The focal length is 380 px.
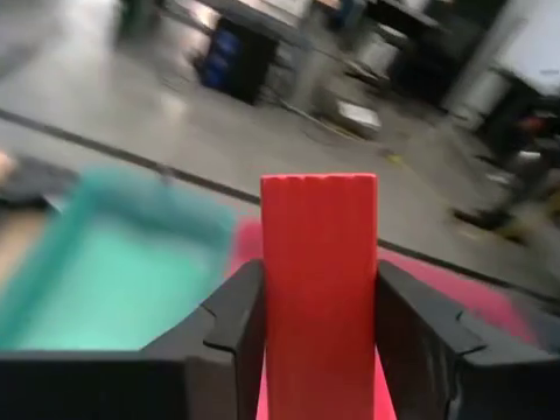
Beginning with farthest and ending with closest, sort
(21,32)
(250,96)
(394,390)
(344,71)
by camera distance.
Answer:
(344,71) > (250,96) > (21,32) > (394,390)

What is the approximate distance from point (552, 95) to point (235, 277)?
402.9cm

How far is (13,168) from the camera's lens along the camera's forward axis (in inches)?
12.50

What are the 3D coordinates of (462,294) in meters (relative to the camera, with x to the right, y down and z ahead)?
(0.200, 0.093, 0.415)

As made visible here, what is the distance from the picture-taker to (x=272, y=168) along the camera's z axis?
2.059 m

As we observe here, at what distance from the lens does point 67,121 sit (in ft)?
5.396

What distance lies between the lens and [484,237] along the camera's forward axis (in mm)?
2503

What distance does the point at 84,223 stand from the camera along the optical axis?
321 mm

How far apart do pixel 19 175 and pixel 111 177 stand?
82 millimetres

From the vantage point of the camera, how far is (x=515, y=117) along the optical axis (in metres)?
3.517

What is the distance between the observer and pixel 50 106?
1.677 meters

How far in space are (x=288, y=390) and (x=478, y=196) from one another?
10.698 ft

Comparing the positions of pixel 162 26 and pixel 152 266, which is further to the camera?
pixel 162 26

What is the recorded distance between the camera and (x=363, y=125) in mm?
2803

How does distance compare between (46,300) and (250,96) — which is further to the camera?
(250,96)

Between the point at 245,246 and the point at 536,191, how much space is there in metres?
3.062

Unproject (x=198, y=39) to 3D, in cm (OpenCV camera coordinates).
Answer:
(-63.6, -133.5, 294.1)

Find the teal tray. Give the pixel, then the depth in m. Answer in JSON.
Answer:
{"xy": [118, 280], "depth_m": 0.309}

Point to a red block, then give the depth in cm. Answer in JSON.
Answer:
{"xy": [317, 293], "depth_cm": 9.5}
